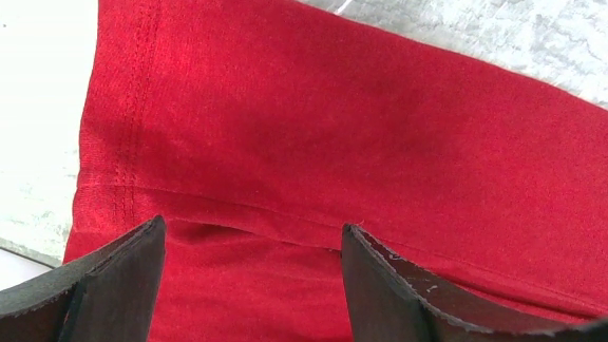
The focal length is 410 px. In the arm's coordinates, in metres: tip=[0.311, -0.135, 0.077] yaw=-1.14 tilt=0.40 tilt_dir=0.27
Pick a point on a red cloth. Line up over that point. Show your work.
Red cloth: at (252, 116)
Going straight down, the gripper lands at: (249, 156)
Gap right in the image ~ 0.002 m
Gap up in the image ~ 0.020 m
Image right, in the arm's axes = (cos(yaw), sin(yaw)) = (cos(-1.14), sin(-1.14)) = (0.418, -0.909)
Image up, in the arm's axes = (-sin(yaw), cos(yaw)) = (0.909, 0.418)
Move = gap right * image right + gap up * image up = 0.002 * (0.418, -0.909) + 0.020 * (0.909, 0.418) = (0.019, 0.007) m
Target = tip + move = (0.311, -0.135) + (0.019, 0.007) = (0.330, -0.128) m
Distance to move = sqrt(0.019**2 + 0.007**2) = 0.02025 m
Already lined up (within 0.02 m)? 0.02025 >= 0.02, so no
